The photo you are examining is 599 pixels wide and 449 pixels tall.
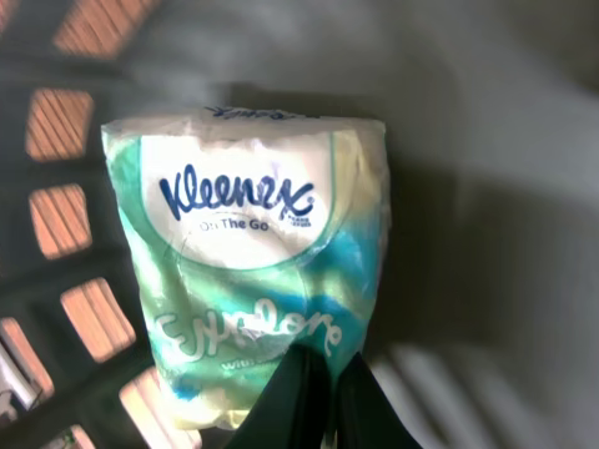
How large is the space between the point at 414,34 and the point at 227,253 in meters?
0.057

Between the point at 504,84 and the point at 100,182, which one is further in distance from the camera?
the point at 100,182

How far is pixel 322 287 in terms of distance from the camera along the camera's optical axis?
78mm

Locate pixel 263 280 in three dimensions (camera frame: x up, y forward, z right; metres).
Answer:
(-0.011, 0.080, -0.007)

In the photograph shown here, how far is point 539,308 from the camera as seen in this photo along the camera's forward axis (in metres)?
0.083

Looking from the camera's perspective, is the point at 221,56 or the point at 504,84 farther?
the point at 221,56

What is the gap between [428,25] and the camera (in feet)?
0.252

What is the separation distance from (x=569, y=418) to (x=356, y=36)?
0.096m

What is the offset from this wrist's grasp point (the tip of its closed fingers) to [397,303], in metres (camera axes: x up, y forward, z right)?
(0.015, 0.003, 0.019)

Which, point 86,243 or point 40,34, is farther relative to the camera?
point 86,243

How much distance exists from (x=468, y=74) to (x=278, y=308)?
59 mm

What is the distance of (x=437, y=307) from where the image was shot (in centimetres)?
9.4

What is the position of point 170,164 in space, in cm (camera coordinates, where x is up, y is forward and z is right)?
(1.2, 7.9, -2.5)

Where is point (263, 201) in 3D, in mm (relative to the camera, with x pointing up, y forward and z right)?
(4, 76, -6)

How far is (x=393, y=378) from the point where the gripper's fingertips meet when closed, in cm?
2.3

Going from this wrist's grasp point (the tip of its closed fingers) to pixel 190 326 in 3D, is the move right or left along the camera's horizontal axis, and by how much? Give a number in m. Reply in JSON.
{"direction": "left", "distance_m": 0.028}

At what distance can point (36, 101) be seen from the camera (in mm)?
88

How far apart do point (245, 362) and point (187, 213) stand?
33 millimetres

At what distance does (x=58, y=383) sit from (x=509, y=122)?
4.55 inches

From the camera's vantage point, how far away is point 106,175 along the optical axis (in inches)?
4.29

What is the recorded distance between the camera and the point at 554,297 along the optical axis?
0.081m

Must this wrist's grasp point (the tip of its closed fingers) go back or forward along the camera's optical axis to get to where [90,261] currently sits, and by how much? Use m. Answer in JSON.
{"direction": "forward", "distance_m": 0.017}

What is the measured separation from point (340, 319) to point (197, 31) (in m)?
0.070

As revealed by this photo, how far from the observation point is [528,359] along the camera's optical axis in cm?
8.7

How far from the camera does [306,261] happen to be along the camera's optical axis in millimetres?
77
